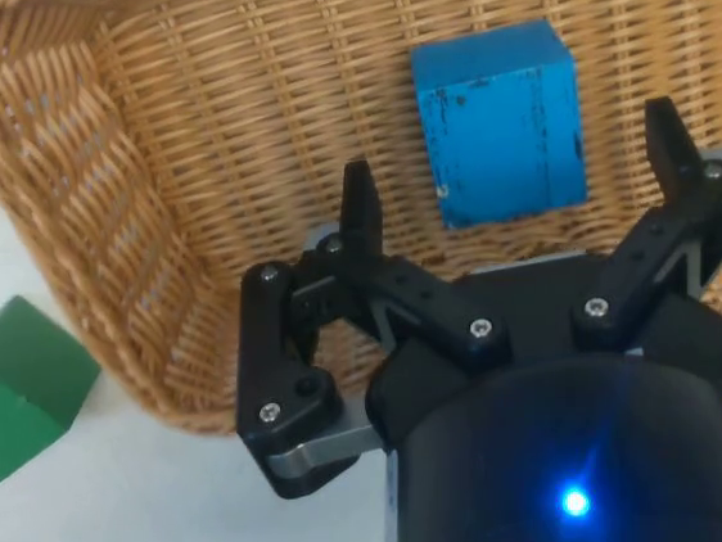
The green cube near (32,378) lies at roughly 0.332 m from the camera.
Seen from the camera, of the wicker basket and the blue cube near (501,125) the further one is the wicker basket.
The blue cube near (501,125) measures 0.050 m across.
